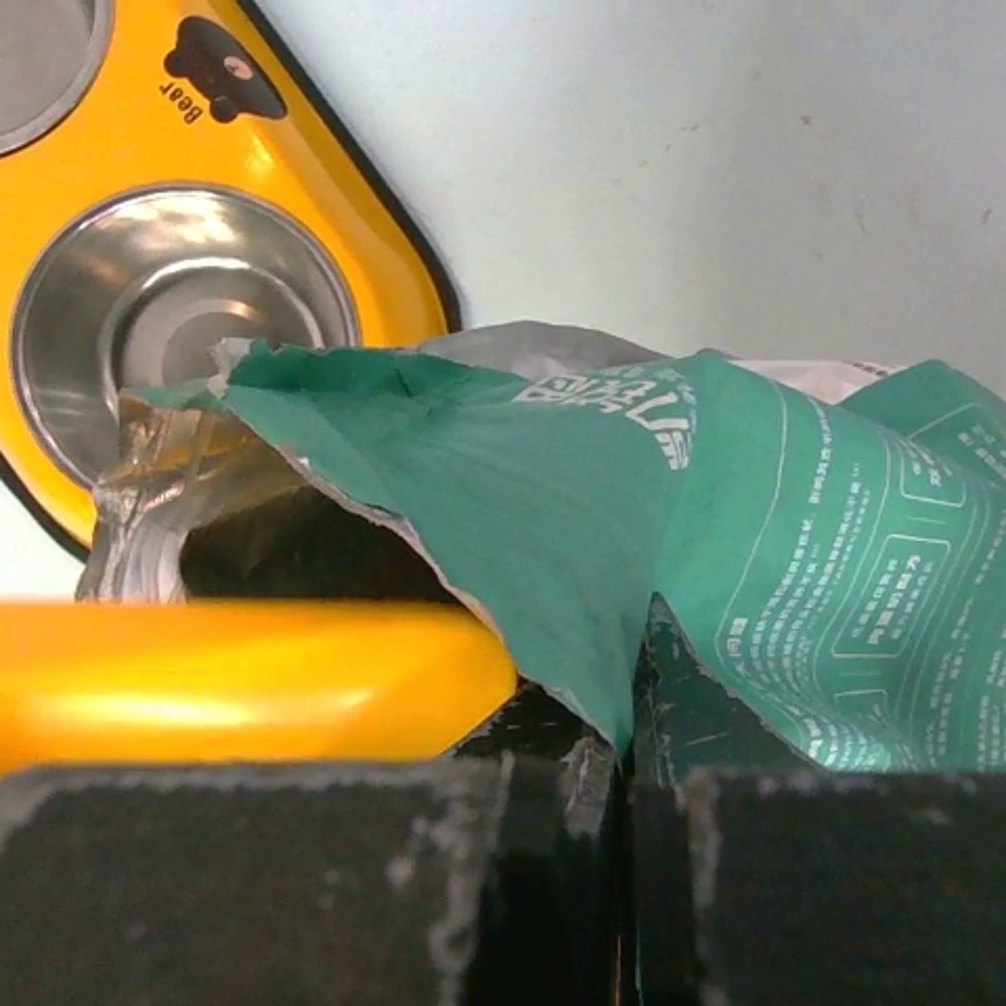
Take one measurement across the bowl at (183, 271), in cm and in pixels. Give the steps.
Actual span ≈ 13.2 cm
Opposite edges: (15, 388), (305, 233)
Apparent span = sqrt((305 - 15)^2 + (388 - 233)^2) = 329 px
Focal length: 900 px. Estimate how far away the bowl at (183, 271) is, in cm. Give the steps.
Depth = focal length * actual span / apparent span = 900 * 13.2 / 329 = 36.1 cm
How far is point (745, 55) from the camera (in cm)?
44.6
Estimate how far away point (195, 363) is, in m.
0.41
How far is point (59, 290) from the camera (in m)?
0.37
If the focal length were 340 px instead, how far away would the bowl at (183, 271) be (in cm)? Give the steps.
Depth = focal length * actual span / apparent span = 340 * 13.2 / 329 = 13.6 cm
